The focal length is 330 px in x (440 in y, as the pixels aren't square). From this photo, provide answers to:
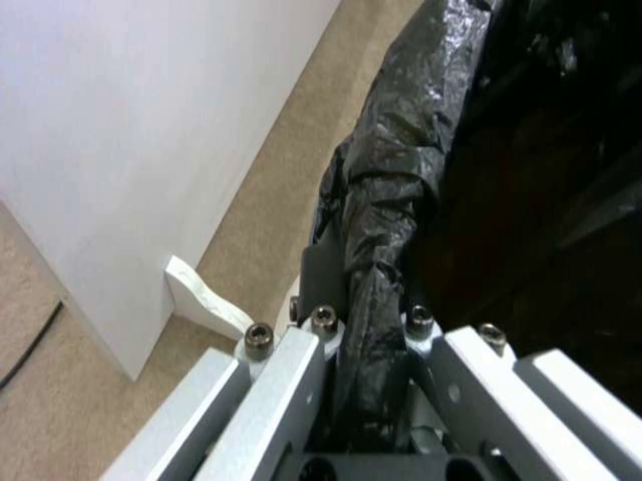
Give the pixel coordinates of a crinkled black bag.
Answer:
[388,173]

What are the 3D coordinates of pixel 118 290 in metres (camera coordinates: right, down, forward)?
(-0.236, 0.044, 0.380)

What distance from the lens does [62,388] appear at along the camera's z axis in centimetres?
47.6

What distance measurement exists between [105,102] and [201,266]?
33.2cm

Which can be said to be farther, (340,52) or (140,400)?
(340,52)

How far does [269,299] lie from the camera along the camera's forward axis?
594mm

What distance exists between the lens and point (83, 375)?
0.488 metres

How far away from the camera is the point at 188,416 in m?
0.074

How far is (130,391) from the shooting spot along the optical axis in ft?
1.603

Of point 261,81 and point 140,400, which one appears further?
point 261,81

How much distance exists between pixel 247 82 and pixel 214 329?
1.055 feet

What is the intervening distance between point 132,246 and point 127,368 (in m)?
0.143

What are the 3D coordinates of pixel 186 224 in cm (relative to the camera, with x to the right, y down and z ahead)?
(-20.3, -1.8, 49.2)

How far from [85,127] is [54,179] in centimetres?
4.1

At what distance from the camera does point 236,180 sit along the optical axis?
0.642 meters

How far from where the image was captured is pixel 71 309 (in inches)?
13.32

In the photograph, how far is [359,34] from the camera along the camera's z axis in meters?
1.063
